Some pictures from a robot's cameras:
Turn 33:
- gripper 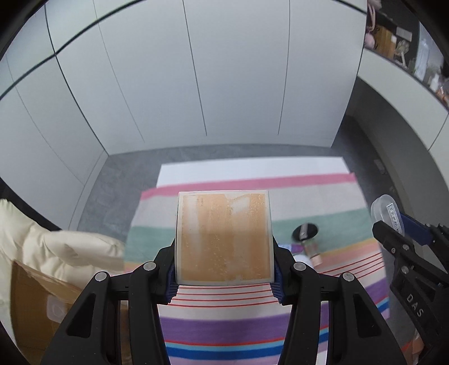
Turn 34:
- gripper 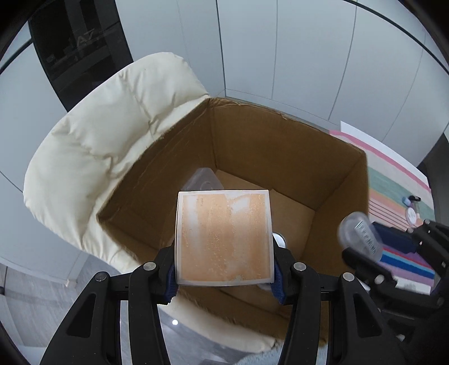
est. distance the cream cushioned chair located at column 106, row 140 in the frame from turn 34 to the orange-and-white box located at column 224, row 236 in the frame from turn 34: 34.4 cm
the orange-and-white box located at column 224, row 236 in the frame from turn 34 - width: 5.1 cm
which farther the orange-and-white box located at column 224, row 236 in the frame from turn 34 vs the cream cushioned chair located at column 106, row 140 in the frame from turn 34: the cream cushioned chair
